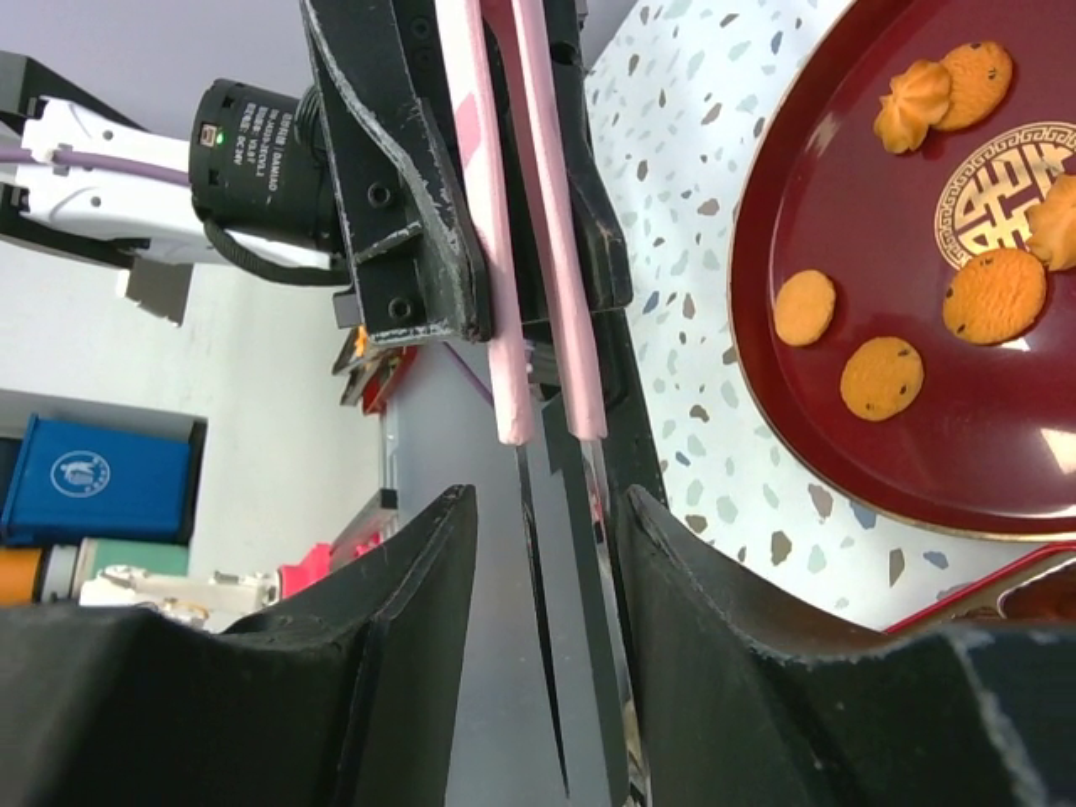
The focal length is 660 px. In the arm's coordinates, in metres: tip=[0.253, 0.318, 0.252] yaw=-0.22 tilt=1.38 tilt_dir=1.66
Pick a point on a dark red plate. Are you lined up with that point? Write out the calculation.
Dark red plate: pixel (977, 461)
Where the gripper would land if it went straight down: (1035, 557)
Error right in the picture ≈ -0.013 m
Error up in the picture ≈ 0.042 m
Picture right, in the arm's axes = (cos(yaw), sin(yaw)) = (cos(-0.22), sin(-0.22)) = (0.976, -0.218)
Picture up, in the arm's axes = (-sin(yaw), cos(yaw)) = (0.218, 0.976)
Move = error right × picture right + error up × picture up = -0.013 × (0.976, -0.218) + 0.042 × (0.218, 0.976) = (-0.004, 0.044) m
Target = tip + move = (0.253, 0.318) + (-0.004, 0.044) = (0.249, 0.362) m
Distance to move = √((-0.004)² + 0.044²) = 0.044 m
Lined up (within 0.02 m)? 0.044 ≥ 0.02, so no
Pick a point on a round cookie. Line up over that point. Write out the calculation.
Round cookie: pixel (996, 298)
Where the gripper would land if it went straight down: (1035, 557)
Error right in the picture ≈ 0.012 m (as if seen from straight overhead; perspective puts the point's pixel left of the landing spot)
Error up in the picture ≈ 0.109 m
Picture right, in the arm's axes = (cos(yaw), sin(yaw)) = (cos(-0.22), sin(-0.22)) = (0.976, -0.218)
Picture up, in the arm's axes = (-sin(yaw), cos(yaw)) = (0.218, 0.976)
Move = error right × picture right + error up × picture up = 0.012 × (0.976, -0.218) + 0.109 × (0.218, 0.976) = (0.035, 0.104) m
Target = tip + move = (0.253, 0.318) + (0.035, 0.104) = (0.288, 0.422) m
Distance to move = √(0.035² + 0.104²) = 0.110 m
Lined up already (within 0.02 m)? 0.110 ≥ 0.02, so no
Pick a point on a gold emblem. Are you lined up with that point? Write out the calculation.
Gold emblem: pixel (1006, 177)
Where the gripper would land if it went straight down: (1035, 557)
Error right in the picture ≈ 0.026 m (as if seen from straight overhead; perspective puts the point's pixel left of the landing spot)
Error up in the picture ≈ 0.167 m
Picture right, in the arm's axes = (cos(yaw), sin(yaw)) = (cos(-0.22), sin(-0.22)) = (0.976, -0.218)
Picture up, in the arm's axes = (-sin(yaw), cos(yaw)) = (0.218, 0.976)
Move = error right × picture right + error up × picture up = 0.026 × (0.976, -0.218) + 0.167 × (0.218, 0.976) = (0.062, 0.157) m
Target = tip + move = (0.253, 0.318) + (0.062, 0.157) = (0.315, 0.475) m
Distance to move = √(0.062² + 0.157²) = 0.169 m
Lined up (within 0.02 m)? 0.169 ≥ 0.02, so no
